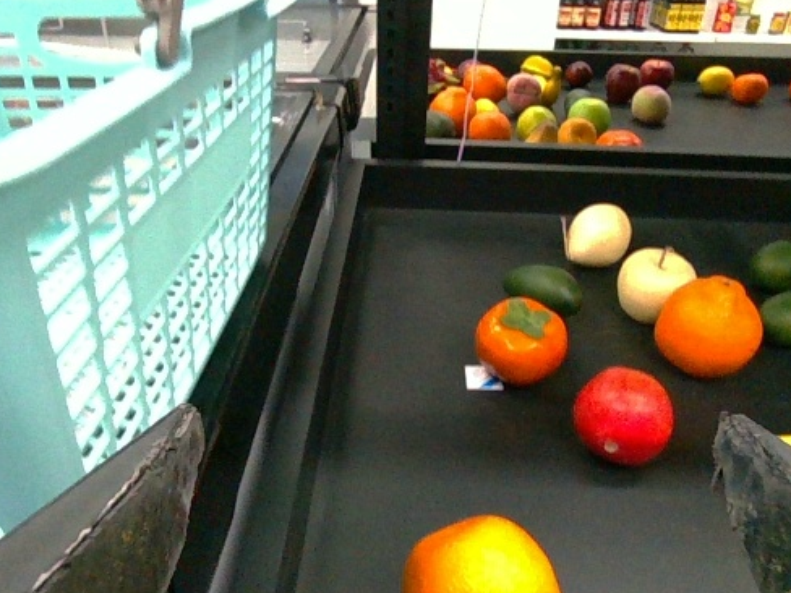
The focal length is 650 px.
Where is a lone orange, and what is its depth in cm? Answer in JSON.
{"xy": [482, 584], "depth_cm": 37.2}
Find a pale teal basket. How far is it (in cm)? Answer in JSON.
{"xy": [62, 190], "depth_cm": 19.5}
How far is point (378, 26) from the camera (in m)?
1.046
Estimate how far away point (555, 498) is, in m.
0.522
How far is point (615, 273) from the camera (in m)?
0.816
